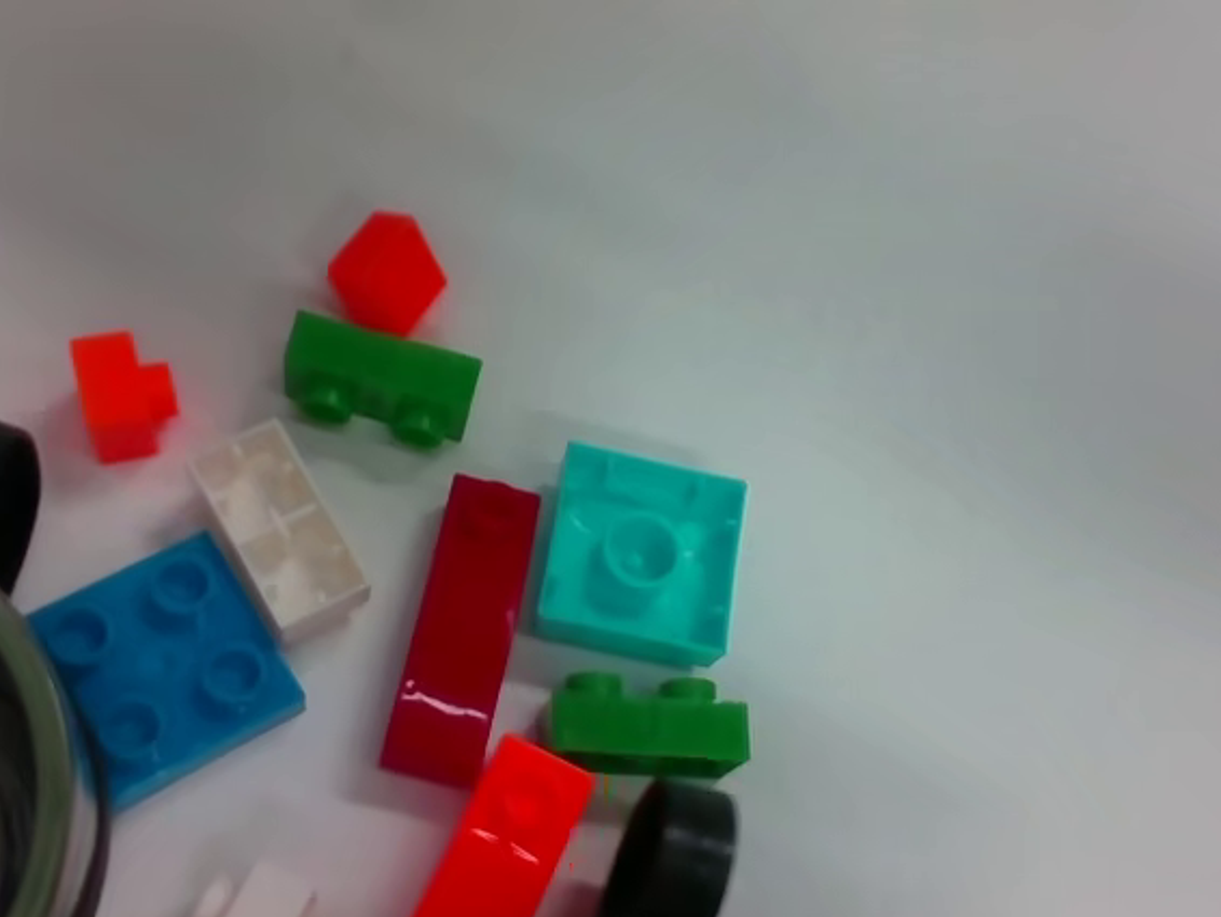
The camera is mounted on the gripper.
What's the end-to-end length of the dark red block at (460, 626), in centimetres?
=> Approximately 4.9 centimetres.
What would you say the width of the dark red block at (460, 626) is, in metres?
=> My estimate is 0.016 metres.
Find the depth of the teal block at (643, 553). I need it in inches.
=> I'd say 8.6 inches.
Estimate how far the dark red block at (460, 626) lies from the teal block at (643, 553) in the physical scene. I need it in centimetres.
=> Roughly 3.4 centimetres in a straight line.
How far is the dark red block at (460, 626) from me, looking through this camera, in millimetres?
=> The depth is 207 millimetres.
